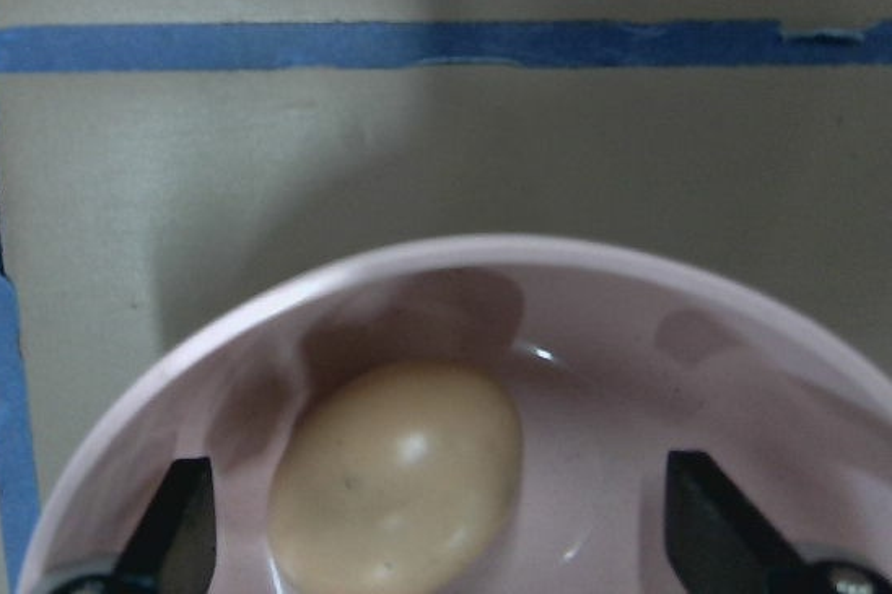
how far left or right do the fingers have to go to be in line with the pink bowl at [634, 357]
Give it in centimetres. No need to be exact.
Lining my fingers up with the pink bowl at [634, 357] takes a sideways move of 5 centimetres to the right.

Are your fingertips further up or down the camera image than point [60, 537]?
In the camera image, the fingertips appear further up.

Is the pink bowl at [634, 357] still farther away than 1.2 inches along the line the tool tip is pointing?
No.

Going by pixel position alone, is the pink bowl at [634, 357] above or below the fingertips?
The pink bowl at [634, 357] appears above the fingertips in the frame.

